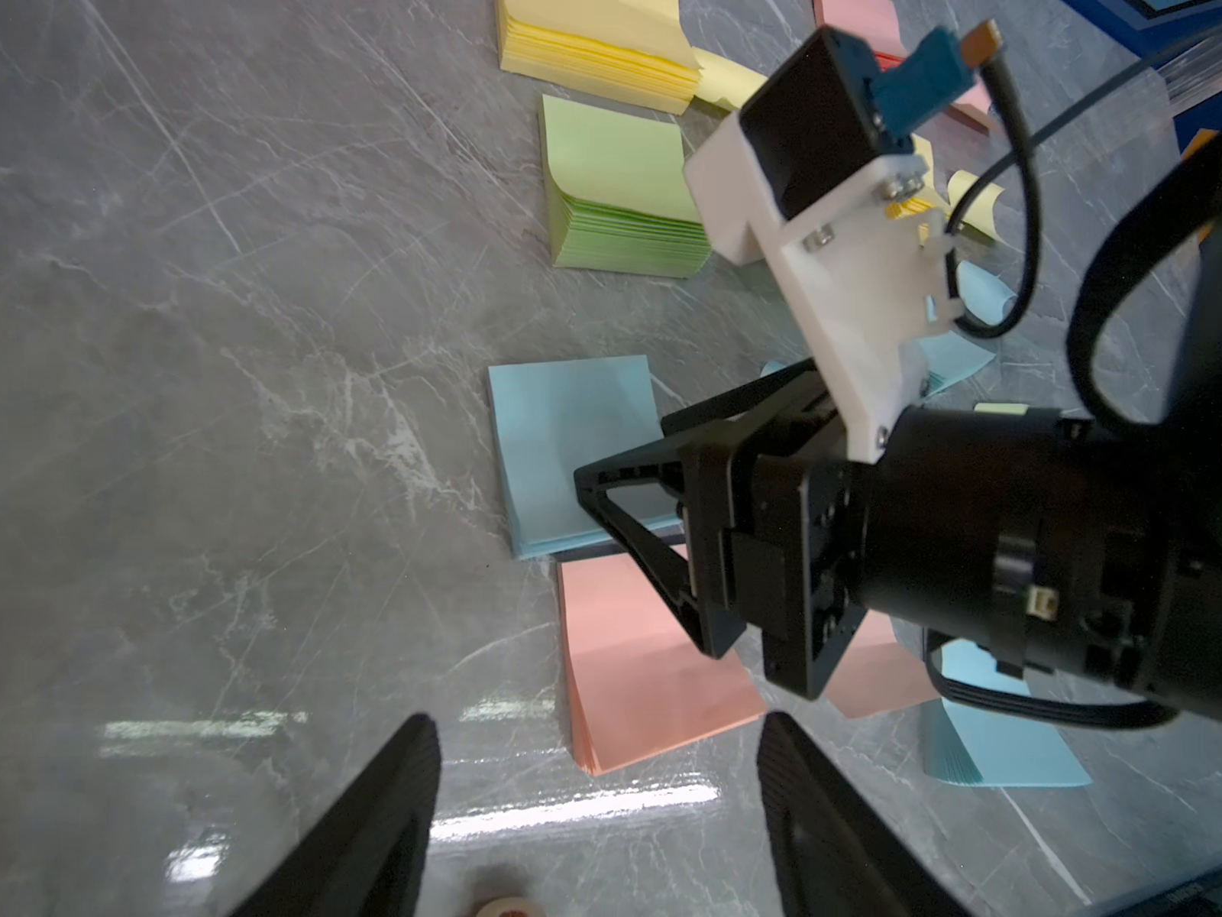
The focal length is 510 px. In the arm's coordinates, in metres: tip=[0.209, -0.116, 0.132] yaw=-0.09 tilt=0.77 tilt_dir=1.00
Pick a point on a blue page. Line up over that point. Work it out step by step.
Blue page: pixel (567, 445)
Spot straight below the gripper: (477, 646)
Offset right in the image ≈ 0.035 m
Offset up in the image ≈ 0.078 m
Image right, in the arm's axes = (cos(yaw), sin(yaw)) = (cos(-0.09), sin(-0.09)) = (0.996, -0.090)
Image up, in the arm's axes = (-sin(yaw), cos(yaw)) = (0.090, 0.996)
Move = offset right × image right + offset up × image up = 0.035 × (0.996, -0.090) + 0.078 × (0.090, 0.996) = (0.042, 0.075) m
Goal = tip + move = (0.209, -0.116) + (0.042, 0.075) = (0.251, -0.041) m
Length of the move = √(0.042² + 0.075²) = 0.086 m
Already lined up (within 0.02 m)? 0.086 ≥ 0.02, so no
